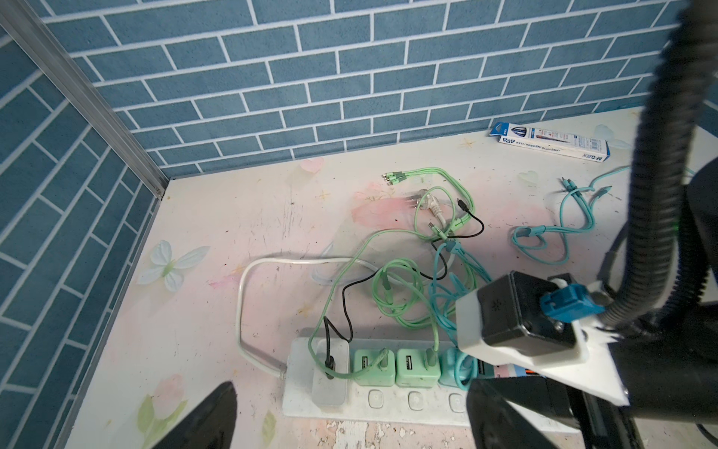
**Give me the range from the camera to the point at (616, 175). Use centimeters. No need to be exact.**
Somewhere near 46 cm.

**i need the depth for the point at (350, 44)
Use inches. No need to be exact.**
About 17 in from the camera.

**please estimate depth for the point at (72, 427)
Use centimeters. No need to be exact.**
It's about 34 cm away.

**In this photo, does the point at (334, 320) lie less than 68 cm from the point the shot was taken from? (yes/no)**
Yes

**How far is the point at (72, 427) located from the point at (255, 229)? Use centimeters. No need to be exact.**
It's about 35 cm.

